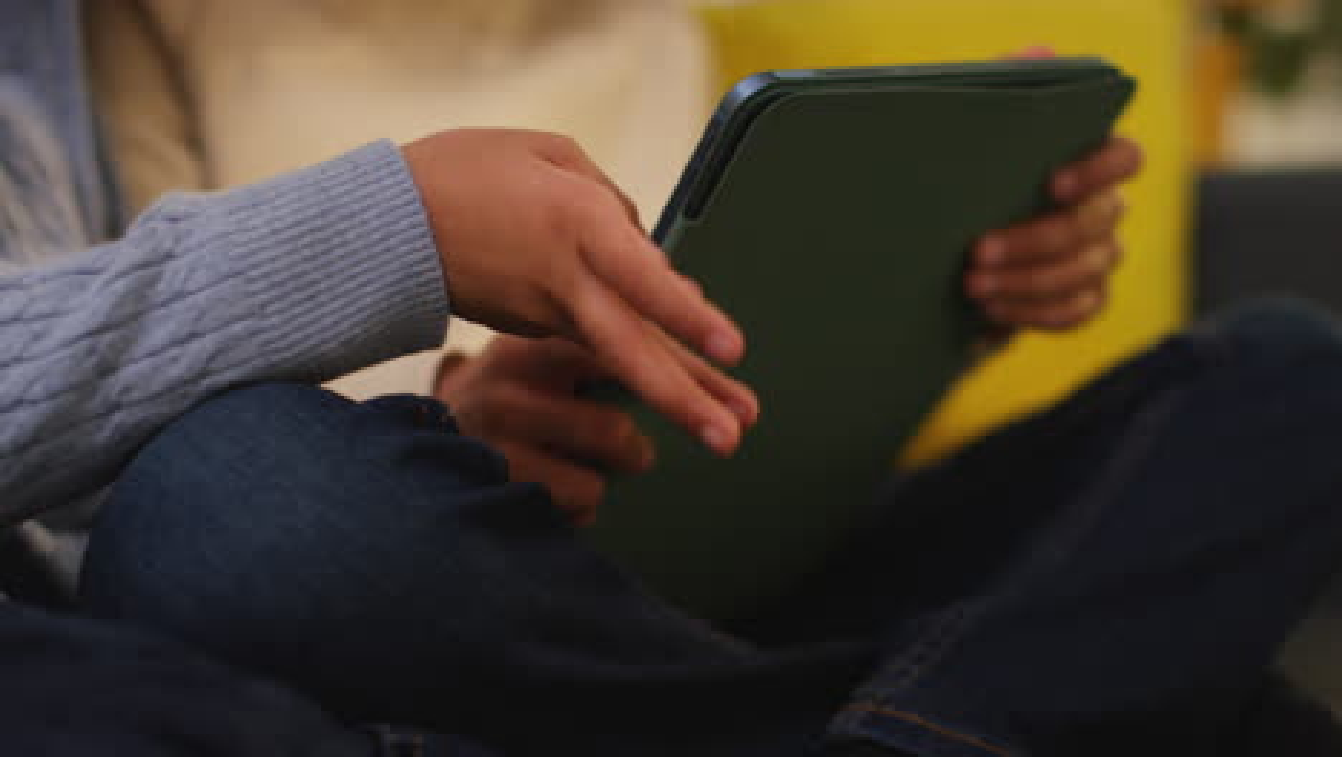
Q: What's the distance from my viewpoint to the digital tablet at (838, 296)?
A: 61.6 centimeters.
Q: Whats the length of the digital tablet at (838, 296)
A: 23.0 centimeters.
